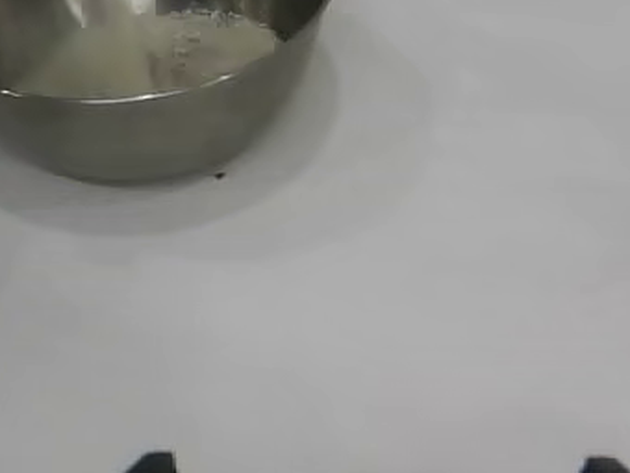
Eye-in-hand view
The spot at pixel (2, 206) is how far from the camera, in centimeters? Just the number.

46.6

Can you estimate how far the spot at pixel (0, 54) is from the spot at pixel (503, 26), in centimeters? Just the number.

28.0

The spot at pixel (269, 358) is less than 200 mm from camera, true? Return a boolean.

False

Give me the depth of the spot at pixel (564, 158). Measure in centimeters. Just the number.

48.5

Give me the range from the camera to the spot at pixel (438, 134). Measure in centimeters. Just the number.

50.0

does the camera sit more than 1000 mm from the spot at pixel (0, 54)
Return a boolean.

False

